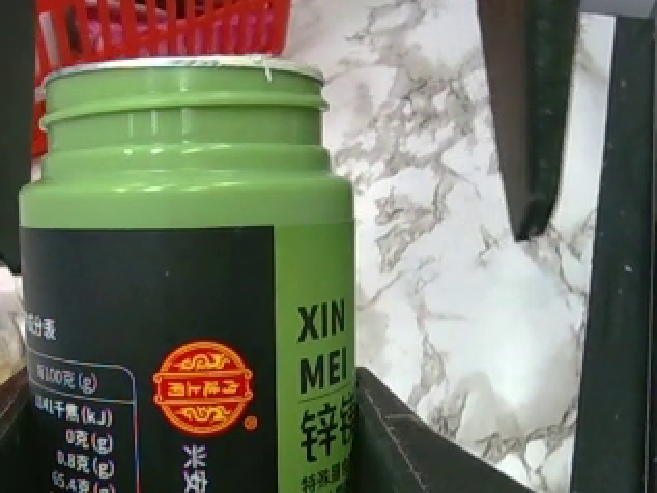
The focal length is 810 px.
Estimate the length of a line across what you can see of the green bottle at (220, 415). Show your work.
Actual size: about 4.4 cm
Edge pixels: (35, 417), (352, 415)
Apparent size = sqrt((352 - 35)^2 + (417 - 415)^2) = 317 px
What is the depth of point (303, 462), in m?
0.107
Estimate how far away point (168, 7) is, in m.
0.531
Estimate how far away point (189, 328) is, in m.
0.101
